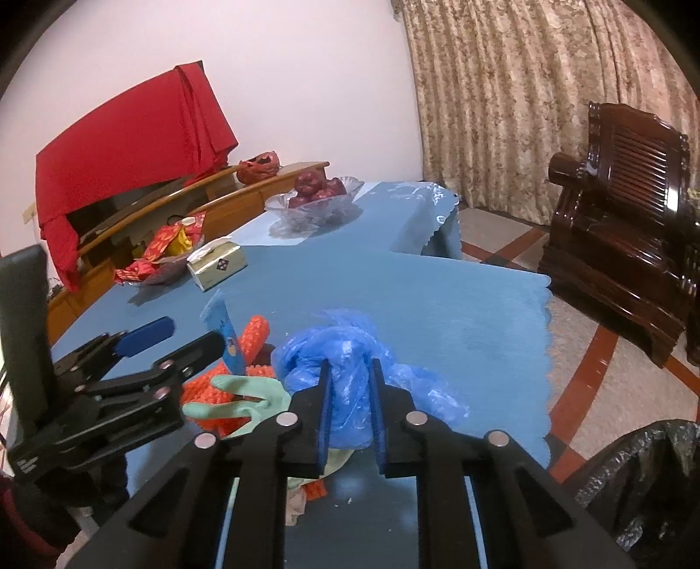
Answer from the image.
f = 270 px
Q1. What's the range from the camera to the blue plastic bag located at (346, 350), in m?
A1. 0.130

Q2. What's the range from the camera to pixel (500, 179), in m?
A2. 1.697

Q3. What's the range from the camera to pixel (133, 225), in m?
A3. 1.196

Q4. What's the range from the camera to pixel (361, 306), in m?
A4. 0.368

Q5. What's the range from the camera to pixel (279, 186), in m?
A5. 1.299

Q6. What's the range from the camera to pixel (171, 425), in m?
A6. 0.092

